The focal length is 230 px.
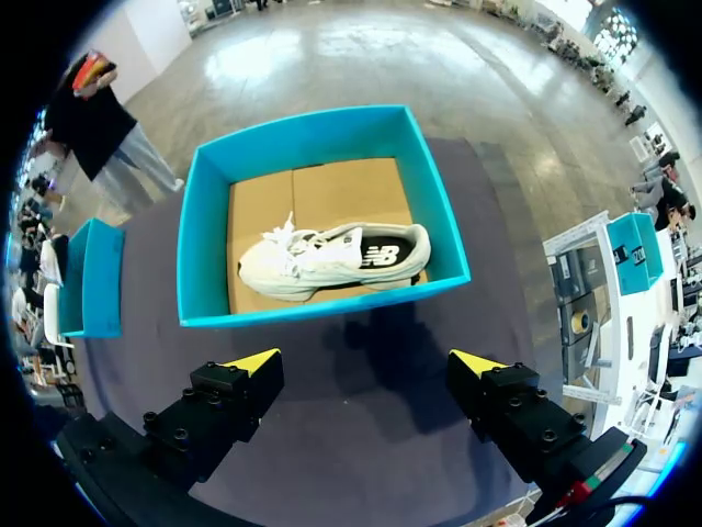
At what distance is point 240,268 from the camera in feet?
1.05

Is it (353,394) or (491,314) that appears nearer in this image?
(353,394)

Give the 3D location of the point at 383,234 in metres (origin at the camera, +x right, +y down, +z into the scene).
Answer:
(0.024, -0.050, 0.322)

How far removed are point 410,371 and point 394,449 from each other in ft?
0.52

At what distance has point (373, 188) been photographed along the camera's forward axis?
41.9cm

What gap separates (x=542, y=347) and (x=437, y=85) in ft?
7.55

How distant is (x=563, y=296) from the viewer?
802 millimetres

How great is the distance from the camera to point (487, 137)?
4.853ft

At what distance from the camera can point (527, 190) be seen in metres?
1.39

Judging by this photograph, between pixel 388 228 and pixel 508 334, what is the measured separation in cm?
31.2

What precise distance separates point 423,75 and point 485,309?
2.38 m

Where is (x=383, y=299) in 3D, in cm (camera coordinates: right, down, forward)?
(1.8, 3.1, 24.4)

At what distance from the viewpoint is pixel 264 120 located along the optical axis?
4.675ft

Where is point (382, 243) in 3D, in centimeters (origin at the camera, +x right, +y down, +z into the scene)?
(2.4, -4.0, 34.5)

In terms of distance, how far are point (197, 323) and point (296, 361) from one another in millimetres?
180

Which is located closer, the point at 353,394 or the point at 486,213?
the point at 353,394

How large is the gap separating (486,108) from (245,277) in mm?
2394

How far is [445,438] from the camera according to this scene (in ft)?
1.08

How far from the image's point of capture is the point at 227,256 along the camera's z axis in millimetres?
378

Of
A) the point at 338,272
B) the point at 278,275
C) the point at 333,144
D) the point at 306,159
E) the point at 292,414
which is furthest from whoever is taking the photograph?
the point at 306,159

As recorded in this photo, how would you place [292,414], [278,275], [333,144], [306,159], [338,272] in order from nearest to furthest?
[338,272] < [278,275] < [292,414] < [333,144] < [306,159]

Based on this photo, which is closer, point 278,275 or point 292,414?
point 278,275

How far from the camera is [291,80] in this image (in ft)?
5.09
